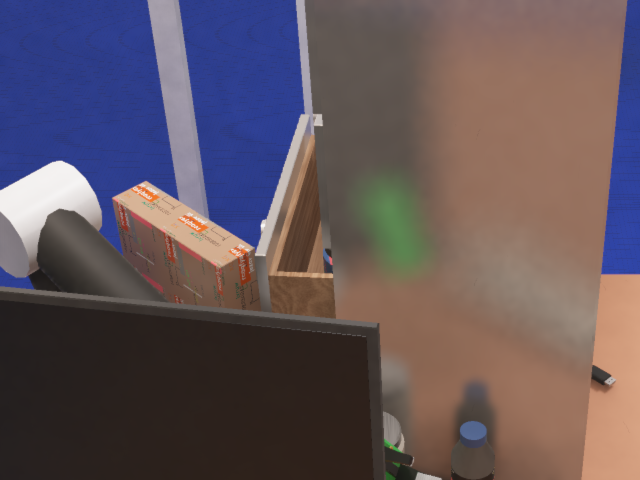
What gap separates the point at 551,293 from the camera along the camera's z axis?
1.252m

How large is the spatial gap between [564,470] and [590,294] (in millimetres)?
266

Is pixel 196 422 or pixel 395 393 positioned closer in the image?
pixel 196 422

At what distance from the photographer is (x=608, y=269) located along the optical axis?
3.233m

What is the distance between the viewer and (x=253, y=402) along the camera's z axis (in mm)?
1002

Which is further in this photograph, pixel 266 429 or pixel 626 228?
pixel 626 228

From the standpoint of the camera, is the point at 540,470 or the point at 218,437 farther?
the point at 540,470

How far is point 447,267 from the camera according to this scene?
1.253 metres

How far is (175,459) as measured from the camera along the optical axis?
1.067 metres

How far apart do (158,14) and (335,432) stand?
7.357 ft

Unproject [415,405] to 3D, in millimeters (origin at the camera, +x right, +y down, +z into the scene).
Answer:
(111, 193, 1376)

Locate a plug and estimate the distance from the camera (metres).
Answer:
[602, 376], 1.571 metres

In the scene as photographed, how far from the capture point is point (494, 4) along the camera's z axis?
1.072 meters

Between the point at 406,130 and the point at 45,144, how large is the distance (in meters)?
3.000

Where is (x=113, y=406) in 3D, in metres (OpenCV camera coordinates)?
(-0.183, 0.147, 1.045)

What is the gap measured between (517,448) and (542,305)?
21.8 centimetres

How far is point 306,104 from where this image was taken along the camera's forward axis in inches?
115.06

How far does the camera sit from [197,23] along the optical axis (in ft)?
15.373
